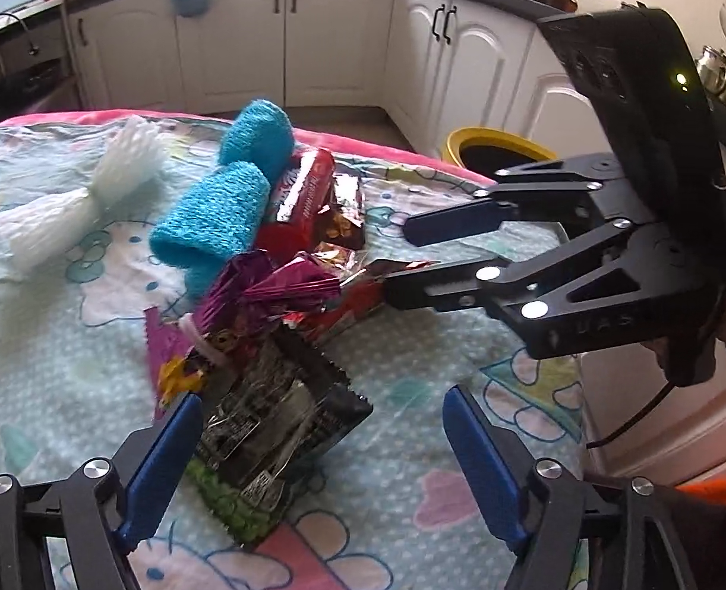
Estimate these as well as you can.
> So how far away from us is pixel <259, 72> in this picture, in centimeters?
122.3 cm
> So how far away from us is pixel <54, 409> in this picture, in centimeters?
12.1 cm
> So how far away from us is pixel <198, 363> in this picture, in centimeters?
12.9 cm
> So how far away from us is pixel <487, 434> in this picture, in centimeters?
8.9 cm
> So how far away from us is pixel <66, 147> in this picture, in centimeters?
26.3 cm
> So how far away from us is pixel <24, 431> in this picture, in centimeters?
10.9 cm
